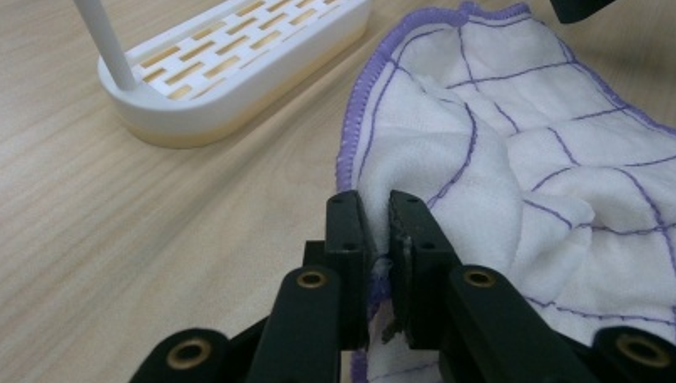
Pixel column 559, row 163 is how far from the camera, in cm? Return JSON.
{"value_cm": 17.6}
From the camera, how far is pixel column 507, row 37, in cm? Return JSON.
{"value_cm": 21.9}
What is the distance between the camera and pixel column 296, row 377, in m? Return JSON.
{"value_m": 0.049}
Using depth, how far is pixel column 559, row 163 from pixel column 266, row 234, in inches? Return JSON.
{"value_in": 5.6}
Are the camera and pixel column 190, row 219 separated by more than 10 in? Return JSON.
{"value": false}
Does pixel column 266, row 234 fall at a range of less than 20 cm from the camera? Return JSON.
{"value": true}
